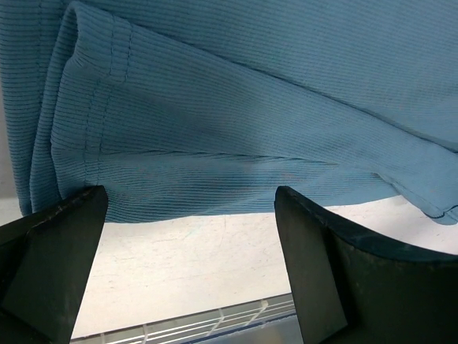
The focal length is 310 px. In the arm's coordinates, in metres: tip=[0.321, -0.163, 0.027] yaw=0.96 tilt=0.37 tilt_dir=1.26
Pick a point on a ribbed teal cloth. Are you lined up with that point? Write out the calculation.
Ribbed teal cloth: pixel (191, 89)
Spot straight below the gripper: (183, 179)
Gap right in the image: about 0.005 m
Gap up in the image: about 0.051 m
Image right, in the arm's axes = (cos(yaw), sin(yaw)) = (cos(0.96), sin(0.96)) = (0.574, 0.819)
Image up, in the arm's axes = (-sin(yaw), cos(yaw)) = (-0.819, 0.574)
Move = gap right * image right + gap up * image up = 0.005 * (0.574, 0.819) + 0.051 * (-0.819, 0.574) = (-0.039, 0.033) m
New position = tip + move = (0.321, -0.163) + (-0.039, 0.033) = (0.282, -0.130) m
Distance to move = sqrt((-0.039)^2 + 0.033^2) = 0.051 m
Lined up (within 0.02 m)? 0.051 >= 0.02, so no
